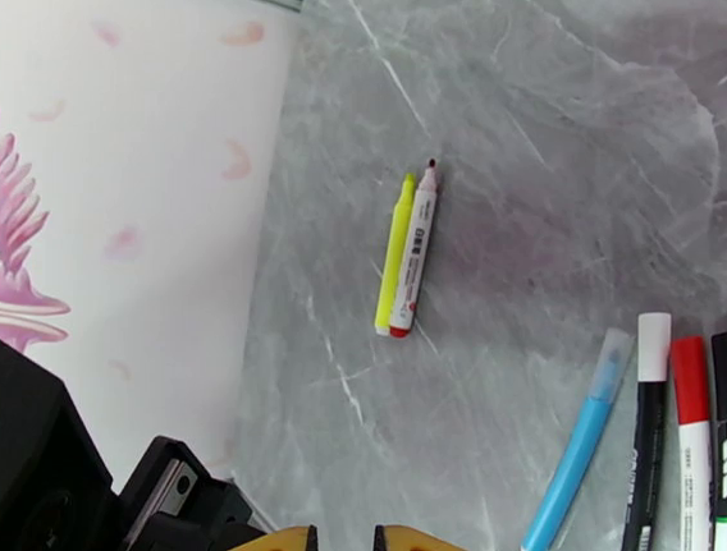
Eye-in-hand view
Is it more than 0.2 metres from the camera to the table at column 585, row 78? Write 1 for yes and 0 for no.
1

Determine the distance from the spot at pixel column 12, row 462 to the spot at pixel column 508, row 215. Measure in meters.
About 0.310 metres

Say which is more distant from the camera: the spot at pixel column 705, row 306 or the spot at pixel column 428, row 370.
The spot at pixel column 428, row 370

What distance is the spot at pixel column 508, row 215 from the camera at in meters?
About 0.329 metres

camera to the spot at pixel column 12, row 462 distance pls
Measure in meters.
About 0.060 metres

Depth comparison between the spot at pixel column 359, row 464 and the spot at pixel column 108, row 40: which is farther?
The spot at pixel column 108, row 40

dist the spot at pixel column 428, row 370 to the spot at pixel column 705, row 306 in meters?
About 0.206 metres

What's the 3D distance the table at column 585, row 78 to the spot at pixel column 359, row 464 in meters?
About 0.335 metres

